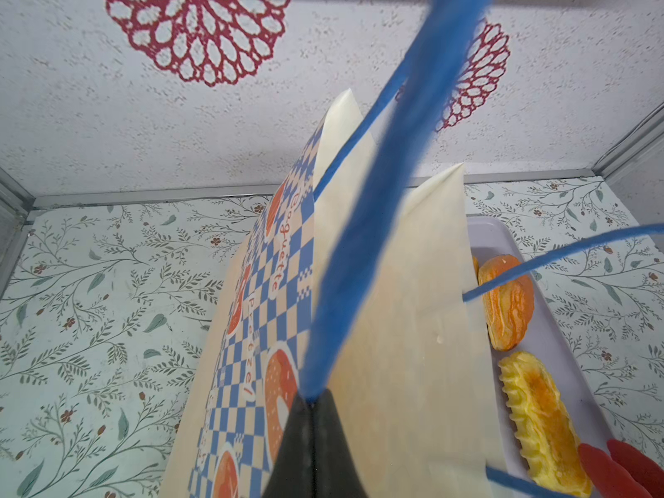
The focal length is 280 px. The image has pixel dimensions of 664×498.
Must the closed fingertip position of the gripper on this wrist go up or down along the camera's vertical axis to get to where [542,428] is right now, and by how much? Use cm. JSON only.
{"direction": "down", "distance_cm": 14.4}

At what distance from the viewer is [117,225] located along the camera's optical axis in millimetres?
450

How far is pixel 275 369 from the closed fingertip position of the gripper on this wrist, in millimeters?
29

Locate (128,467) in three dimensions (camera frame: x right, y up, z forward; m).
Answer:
(-0.234, -0.235, 0.308)

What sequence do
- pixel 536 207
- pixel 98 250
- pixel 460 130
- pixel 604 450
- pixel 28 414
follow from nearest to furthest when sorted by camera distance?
pixel 28 414 < pixel 604 450 < pixel 98 250 < pixel 460 130 < pixel 536 207

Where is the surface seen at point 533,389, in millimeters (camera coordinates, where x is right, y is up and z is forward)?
(245, -161, 359)

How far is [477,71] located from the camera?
1.474ft

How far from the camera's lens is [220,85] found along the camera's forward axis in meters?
0.388

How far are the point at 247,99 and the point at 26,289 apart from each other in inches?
16.44

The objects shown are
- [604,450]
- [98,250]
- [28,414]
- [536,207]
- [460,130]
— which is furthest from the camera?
[536,207]

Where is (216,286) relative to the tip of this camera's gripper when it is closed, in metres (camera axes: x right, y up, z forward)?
(-0.174, -0.004, 0.327)

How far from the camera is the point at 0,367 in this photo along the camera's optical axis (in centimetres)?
33.3

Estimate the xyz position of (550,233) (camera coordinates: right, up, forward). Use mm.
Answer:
(408, 28, 551)

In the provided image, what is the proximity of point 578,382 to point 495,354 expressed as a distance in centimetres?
11.3

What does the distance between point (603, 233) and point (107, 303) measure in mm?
846

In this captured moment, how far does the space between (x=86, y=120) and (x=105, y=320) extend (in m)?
0.276

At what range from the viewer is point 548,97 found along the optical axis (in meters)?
0.510

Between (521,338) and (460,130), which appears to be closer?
(521,338)

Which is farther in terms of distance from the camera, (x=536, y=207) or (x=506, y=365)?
(x=536, y=207)

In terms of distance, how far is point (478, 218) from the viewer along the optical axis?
0.536 m

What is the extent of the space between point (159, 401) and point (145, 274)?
17.7 centimetres

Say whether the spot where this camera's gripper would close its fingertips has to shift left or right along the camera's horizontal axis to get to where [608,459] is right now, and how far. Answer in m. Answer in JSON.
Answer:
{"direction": "right", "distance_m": 0.292}

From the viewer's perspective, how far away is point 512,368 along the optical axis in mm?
374

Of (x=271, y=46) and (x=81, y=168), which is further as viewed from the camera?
(x=81, y=168)

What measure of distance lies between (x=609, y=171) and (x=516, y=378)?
1.927ft

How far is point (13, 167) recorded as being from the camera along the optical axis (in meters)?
0.423

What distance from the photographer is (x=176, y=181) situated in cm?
50.8
